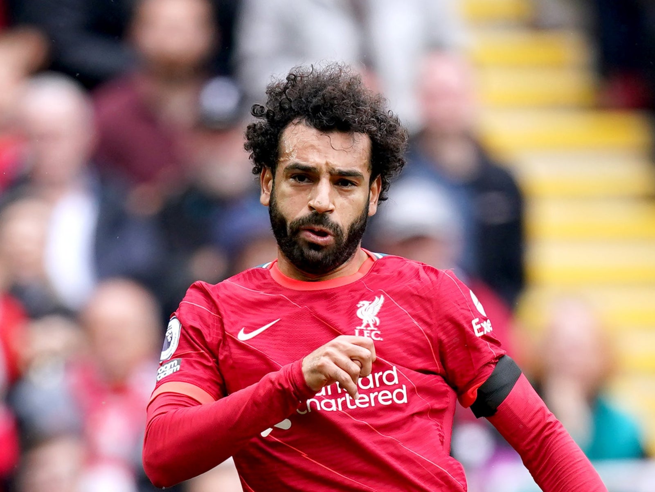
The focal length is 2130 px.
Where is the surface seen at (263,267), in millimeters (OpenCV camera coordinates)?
(-195, 65, 6453)

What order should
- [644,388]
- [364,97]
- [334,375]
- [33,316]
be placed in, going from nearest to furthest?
[334,375] → [364,97] → [33,316] → [644,388]

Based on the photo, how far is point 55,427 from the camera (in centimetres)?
1213

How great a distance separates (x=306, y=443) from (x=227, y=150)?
7.61 meters

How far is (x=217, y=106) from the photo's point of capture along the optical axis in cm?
1341

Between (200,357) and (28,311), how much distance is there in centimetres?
667

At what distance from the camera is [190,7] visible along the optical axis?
13.6m

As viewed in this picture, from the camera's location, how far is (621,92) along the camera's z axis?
16922mm

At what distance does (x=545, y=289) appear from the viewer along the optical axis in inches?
582

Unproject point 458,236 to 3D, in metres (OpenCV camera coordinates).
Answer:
(0.84, -0.06, 13.65)

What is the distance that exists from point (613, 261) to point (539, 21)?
8.09 feet

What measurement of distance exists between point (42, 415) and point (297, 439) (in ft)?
21.6

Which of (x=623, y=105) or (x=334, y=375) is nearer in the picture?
(x=334, y=375)

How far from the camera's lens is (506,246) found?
14133mm

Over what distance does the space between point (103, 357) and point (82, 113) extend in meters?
1.65

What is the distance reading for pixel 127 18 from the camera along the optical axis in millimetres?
13570

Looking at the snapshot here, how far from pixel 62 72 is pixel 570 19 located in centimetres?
531

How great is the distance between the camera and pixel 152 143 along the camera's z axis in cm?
1323

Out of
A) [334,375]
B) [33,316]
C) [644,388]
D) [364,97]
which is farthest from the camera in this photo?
[644,388]

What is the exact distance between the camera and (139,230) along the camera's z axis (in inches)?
506

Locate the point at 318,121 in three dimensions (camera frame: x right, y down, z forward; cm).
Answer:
(-3, -35, 605)

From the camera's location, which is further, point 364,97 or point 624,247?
point 624,247
